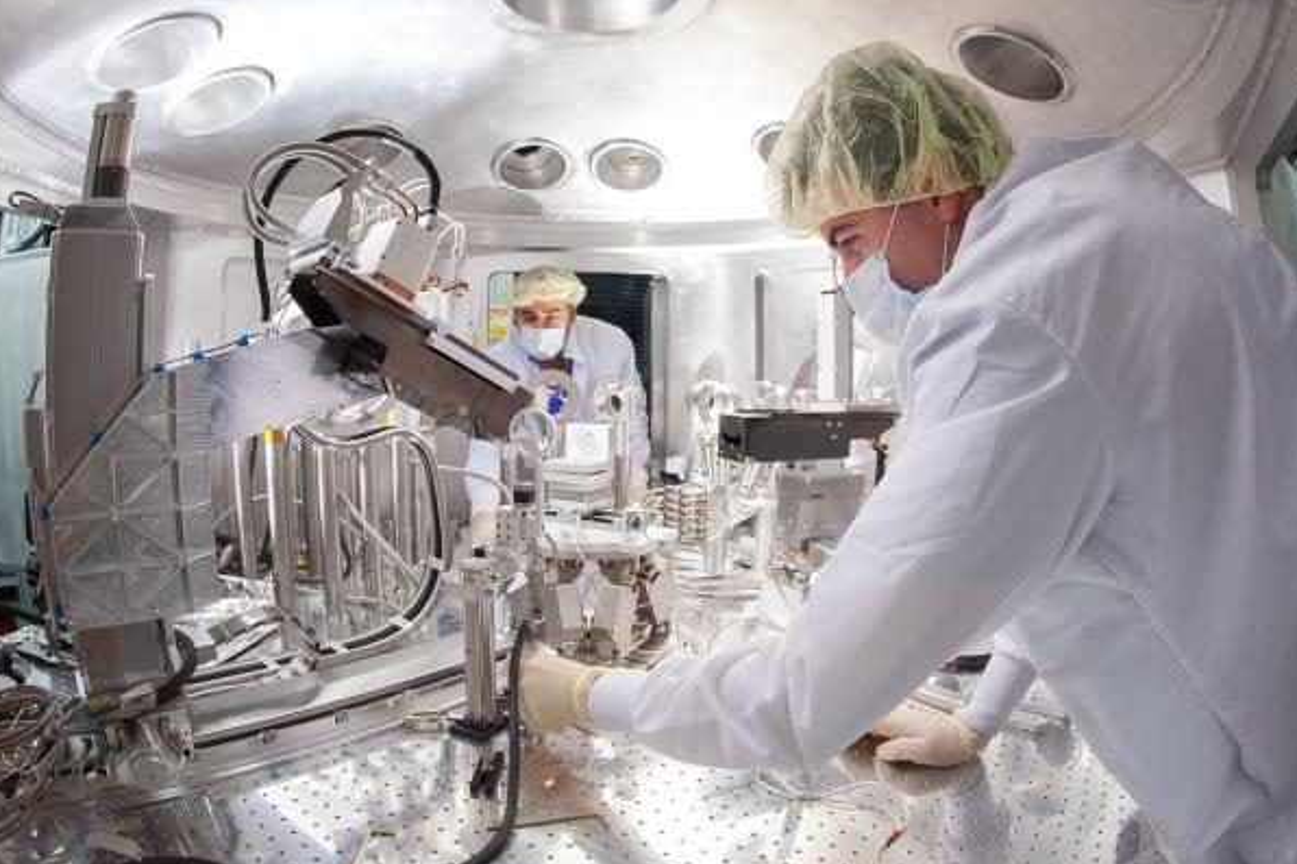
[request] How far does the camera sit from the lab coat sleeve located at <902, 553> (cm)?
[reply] 74.4 centimetres
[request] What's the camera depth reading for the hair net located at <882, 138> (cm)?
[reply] 102.4 centimetres
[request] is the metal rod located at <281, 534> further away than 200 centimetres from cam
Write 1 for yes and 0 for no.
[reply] 0
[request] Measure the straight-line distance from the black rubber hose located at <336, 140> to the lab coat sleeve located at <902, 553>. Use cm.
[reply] 93.3 centimetres
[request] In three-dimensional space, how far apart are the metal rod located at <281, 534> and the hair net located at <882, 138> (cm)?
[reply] 104.2 centimetres
